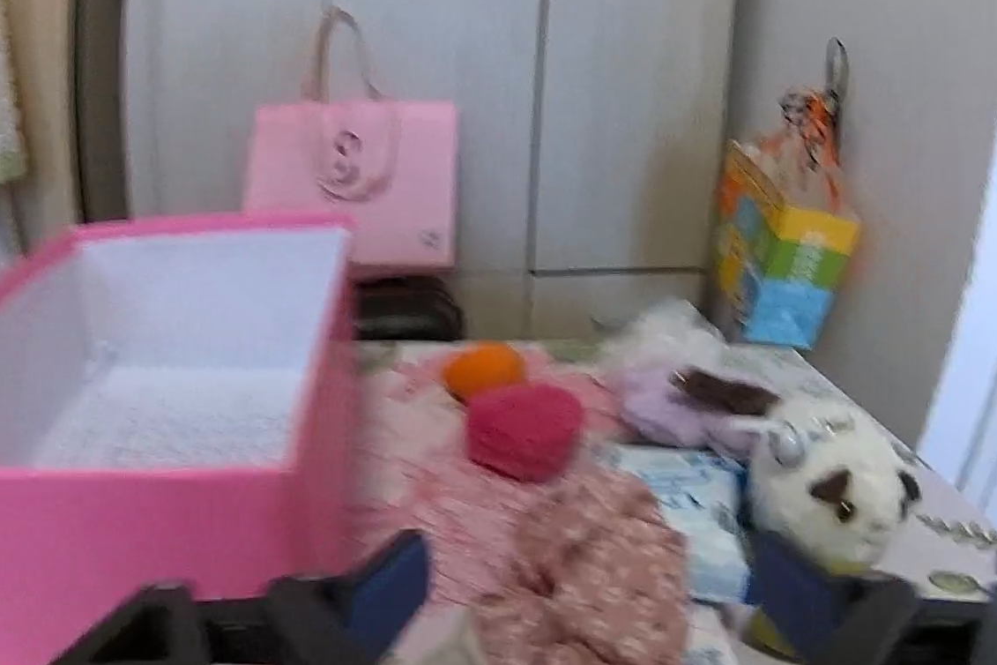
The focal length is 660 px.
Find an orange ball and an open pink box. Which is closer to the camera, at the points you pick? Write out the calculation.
Orange ball: at (479, 369), depth ~ 38.7 cm
Open pink box: at (93, 511), depth ~ 12.6 cm
Comparison: 12.6 < 38.7
Closer: open pink box
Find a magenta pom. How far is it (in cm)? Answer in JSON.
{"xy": [525, 429], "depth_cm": 32.7}
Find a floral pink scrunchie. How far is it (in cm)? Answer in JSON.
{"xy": [594, 593], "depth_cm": 18.7}
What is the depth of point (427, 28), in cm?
90.2
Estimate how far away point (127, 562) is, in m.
0.135
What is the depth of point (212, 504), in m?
0.136
